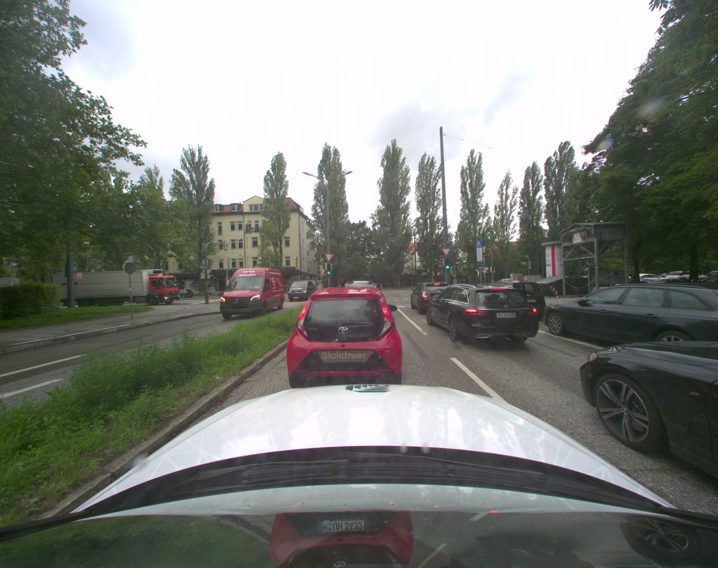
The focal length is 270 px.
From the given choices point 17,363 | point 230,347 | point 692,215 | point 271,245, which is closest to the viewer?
point 230,347

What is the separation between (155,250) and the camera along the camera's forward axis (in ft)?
50.2

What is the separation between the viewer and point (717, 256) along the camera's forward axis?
75.0ft

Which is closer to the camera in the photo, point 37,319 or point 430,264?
point 37,319

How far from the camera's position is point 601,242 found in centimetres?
1490

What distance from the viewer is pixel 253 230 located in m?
60.2

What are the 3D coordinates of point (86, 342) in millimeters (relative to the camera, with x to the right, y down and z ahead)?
(-8785, 1891, 8513)

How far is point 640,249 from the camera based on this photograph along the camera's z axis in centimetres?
2283

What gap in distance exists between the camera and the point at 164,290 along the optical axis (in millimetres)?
27326

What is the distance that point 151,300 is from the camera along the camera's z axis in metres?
27.1

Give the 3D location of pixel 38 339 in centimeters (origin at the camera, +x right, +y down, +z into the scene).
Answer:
(-1061, 182, 876)

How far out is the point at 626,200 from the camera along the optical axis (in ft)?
52.0

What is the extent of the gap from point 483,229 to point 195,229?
57.7 m

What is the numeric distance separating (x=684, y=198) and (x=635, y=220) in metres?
6.45

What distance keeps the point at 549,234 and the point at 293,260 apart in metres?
59.8

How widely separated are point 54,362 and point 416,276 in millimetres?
56891

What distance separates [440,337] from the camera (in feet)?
24.3

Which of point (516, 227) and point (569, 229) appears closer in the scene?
point (569, 229)

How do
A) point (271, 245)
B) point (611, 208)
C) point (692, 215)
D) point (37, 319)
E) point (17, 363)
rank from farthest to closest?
point (271, 245) > point (611, 208) > point (37, 319) > point (692, 215) > point (17, 363)

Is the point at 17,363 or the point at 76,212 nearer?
the point at 17,363

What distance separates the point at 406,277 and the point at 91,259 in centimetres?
6163

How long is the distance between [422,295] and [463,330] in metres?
6.55

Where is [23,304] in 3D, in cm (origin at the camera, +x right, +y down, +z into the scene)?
(-1787, 113, 1412)
